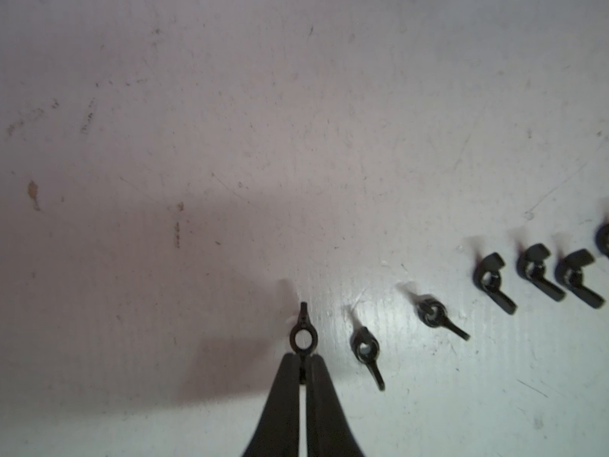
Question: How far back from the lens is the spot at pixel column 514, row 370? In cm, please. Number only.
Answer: 12.9

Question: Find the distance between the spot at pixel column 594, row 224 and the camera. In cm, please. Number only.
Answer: 12.8

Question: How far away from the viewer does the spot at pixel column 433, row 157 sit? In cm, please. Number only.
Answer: 11.6

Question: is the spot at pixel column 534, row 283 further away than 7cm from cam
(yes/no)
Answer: Yes.

